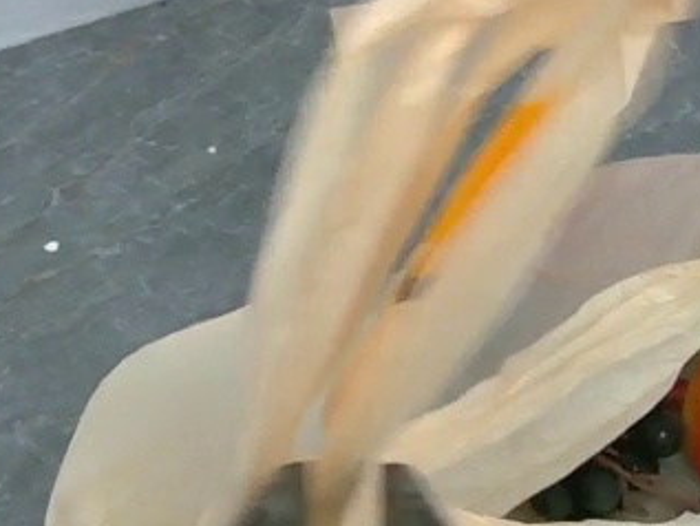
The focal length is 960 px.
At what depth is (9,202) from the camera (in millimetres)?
497

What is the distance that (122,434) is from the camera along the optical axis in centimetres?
25.1

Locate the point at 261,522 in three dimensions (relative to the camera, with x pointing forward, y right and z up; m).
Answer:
(0.113, -0.011, -0.031)

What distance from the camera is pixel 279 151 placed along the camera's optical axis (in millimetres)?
514

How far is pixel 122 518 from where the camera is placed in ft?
0.773

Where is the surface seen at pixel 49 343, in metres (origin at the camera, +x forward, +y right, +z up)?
(0.447, -0.140, -0.038)

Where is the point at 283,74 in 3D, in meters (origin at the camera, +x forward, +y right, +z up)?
(0.548, -0.037, 0.104)

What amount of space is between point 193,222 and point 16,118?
125 millimetres

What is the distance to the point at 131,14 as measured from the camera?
0.579m

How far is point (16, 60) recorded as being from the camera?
556mm

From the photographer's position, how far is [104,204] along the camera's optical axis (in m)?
0.495

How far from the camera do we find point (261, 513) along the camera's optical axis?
4.63 inches

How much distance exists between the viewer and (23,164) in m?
0.511
